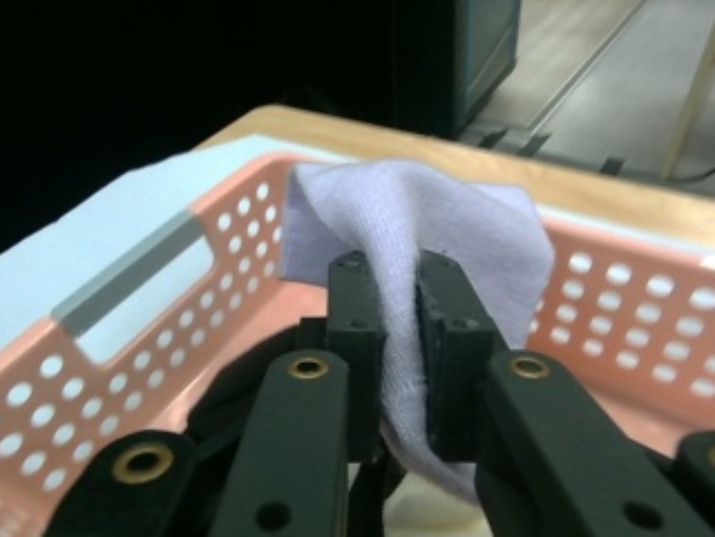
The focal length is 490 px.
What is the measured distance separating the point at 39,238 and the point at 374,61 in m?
1.131

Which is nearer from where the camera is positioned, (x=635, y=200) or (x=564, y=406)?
(x=564, y=406)

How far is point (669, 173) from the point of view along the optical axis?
135.4 cm

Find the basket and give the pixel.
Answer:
(135, 336)

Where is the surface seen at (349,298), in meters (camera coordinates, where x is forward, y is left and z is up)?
(0.087, 0.001, -0.005)

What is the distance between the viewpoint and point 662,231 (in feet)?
1.090

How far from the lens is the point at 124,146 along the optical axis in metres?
1.113

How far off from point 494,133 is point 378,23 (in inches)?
23.29

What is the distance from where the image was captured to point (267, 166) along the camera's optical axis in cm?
26.8

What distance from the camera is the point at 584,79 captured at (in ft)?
6.002

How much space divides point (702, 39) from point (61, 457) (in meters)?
2.476

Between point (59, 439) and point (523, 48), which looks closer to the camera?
point (59, 439)

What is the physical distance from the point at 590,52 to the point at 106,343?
222.4cm

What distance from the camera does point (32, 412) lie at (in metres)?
0.196

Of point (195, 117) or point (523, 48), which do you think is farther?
point (523, 48)

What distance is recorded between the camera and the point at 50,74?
0.932 m

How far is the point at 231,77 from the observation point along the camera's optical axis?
1.304 meters

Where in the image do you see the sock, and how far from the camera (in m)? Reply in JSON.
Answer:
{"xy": [461, 224], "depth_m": 0.133}

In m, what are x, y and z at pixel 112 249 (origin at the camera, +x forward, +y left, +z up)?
(0.368, 0.187, 0.014)
